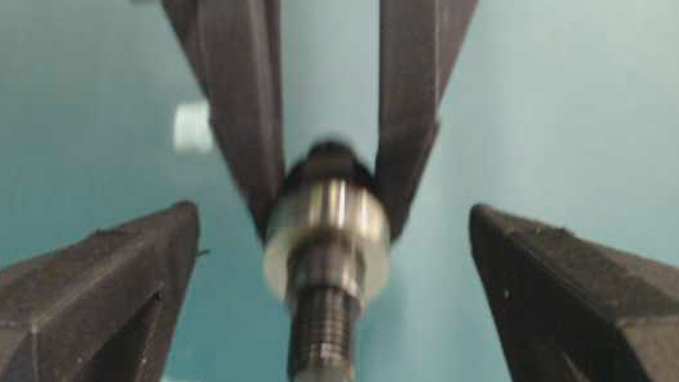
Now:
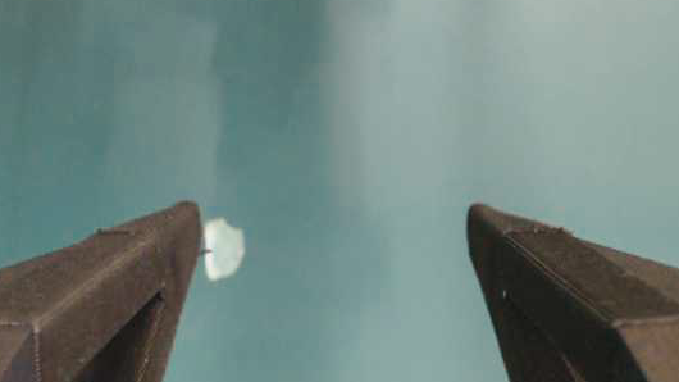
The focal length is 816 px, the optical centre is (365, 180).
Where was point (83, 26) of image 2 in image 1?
out of view
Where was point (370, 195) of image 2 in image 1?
out of view
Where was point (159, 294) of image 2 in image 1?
on the gripper
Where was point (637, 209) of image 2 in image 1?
out of view
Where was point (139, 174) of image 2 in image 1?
out of view
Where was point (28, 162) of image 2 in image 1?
out of view
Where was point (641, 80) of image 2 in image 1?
out of view
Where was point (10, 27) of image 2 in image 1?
out of view
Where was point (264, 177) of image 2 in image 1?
out of view
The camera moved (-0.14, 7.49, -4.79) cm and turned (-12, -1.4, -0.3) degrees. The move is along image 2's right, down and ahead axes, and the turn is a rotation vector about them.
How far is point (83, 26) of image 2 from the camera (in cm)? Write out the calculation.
Same point in image 1: out of view, so can't triangulate
Depth ≈ 22.6 cm
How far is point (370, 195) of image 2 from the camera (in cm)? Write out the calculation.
Same point in image 1: out of view, so can't triangulate
Depth ≈ 22.4 cm
